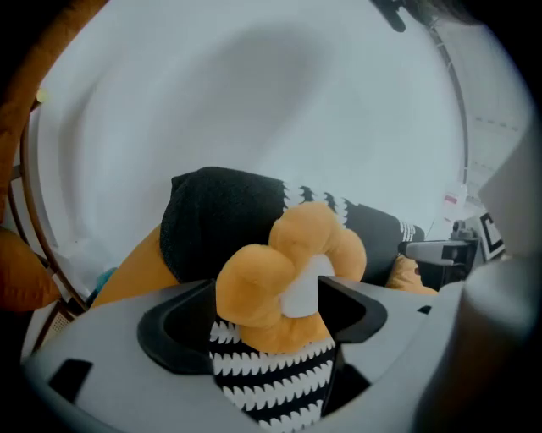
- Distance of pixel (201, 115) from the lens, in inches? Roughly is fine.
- 7in or so.
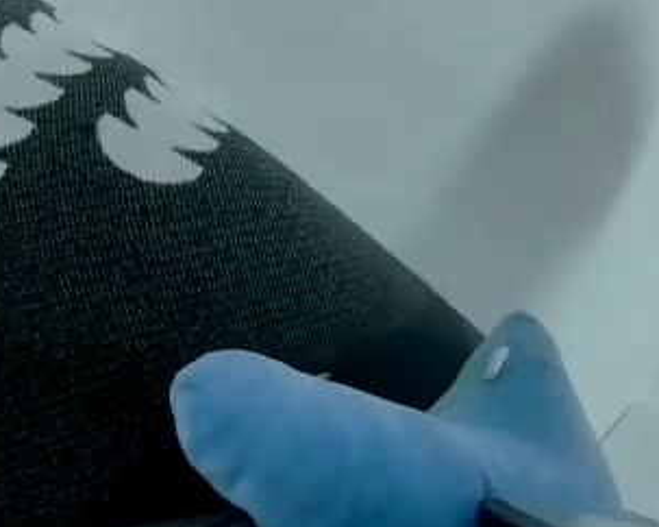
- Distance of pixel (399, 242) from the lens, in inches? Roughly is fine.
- 10in or so.
